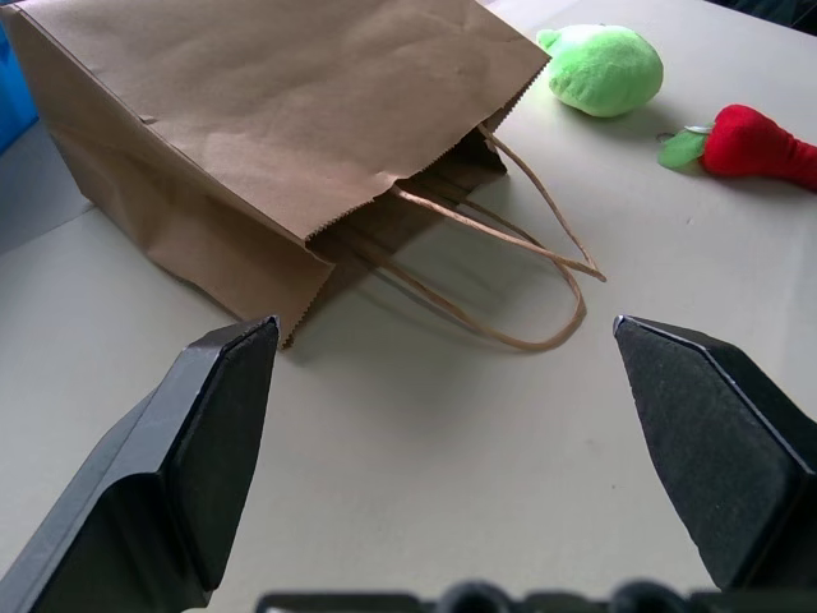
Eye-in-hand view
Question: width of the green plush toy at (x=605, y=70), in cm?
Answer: 8.3 cm, roughly.

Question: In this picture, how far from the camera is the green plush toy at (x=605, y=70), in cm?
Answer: I'd estimate 35.1 cm.

